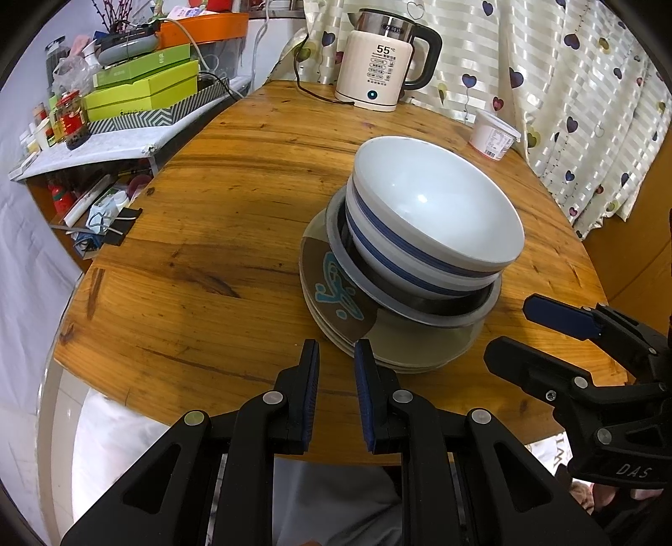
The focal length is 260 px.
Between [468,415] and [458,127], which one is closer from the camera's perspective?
[468,415]

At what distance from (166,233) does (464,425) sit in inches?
10.22

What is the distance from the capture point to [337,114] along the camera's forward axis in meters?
0.407

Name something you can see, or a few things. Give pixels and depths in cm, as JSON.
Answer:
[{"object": "round wooden table", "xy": [235, 177], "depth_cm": 25.9}, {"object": "metal bowl", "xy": [420, 313], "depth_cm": 12.5}]

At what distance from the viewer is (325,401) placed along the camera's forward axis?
0.505ft

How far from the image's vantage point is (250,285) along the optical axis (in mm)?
191

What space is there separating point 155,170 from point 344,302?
1.441ft

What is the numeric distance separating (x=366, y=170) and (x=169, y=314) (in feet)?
0.556

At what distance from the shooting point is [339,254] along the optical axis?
0.445 feet

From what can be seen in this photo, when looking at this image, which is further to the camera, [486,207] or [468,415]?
[486,207]

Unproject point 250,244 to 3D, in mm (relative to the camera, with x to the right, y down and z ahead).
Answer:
(-71, -32, 212)

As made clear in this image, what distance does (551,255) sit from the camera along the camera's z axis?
298mm

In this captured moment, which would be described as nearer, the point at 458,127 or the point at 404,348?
the point at 404,348

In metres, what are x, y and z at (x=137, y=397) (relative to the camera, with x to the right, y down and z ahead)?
(-0.136, 0.080, 0.127)

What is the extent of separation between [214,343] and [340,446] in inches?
4.25

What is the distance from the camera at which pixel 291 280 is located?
0.199 metres

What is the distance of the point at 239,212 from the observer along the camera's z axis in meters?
0.230

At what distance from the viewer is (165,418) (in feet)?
0.411
